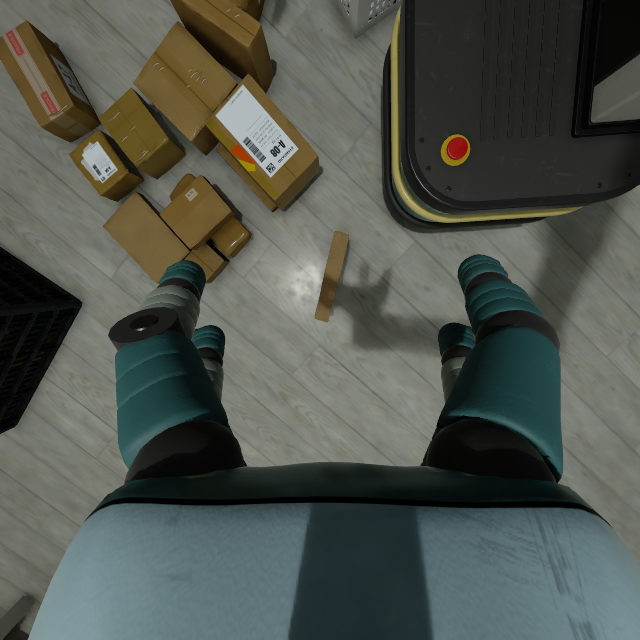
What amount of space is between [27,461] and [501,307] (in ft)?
4.46

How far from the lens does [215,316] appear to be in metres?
0.73

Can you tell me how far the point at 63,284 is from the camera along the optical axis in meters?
0.73

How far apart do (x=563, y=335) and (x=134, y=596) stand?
0.98 metres

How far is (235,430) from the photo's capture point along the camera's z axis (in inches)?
31.06

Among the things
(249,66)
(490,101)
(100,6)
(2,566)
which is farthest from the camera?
(2,566)

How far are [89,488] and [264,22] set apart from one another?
145.4 centimetres

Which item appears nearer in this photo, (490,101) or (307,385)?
(490,101)

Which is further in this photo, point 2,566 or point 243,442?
point 2,566

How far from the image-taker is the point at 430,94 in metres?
0.41

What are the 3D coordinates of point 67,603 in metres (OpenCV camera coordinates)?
(-0.027, 0.030, 0.027)

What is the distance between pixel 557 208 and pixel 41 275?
1.26m

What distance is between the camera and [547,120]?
40.8cm

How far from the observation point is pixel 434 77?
404 millimetres

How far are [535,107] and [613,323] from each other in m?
0.65

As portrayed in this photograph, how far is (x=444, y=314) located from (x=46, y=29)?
1.26 meters

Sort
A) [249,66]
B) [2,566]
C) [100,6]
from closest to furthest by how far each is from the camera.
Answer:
1. [249,66]
2. [100,6]
3. [2,566]

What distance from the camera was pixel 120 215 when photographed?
26.24 inches

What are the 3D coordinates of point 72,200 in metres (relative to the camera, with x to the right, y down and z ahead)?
(-0.682, -0.329, 0.693)

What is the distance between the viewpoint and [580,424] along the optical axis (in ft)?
2.45

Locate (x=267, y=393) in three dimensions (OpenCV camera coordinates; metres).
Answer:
(-0.160, 0.224, 0.765)

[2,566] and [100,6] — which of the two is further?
[2,566]

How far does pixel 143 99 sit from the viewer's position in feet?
1.98
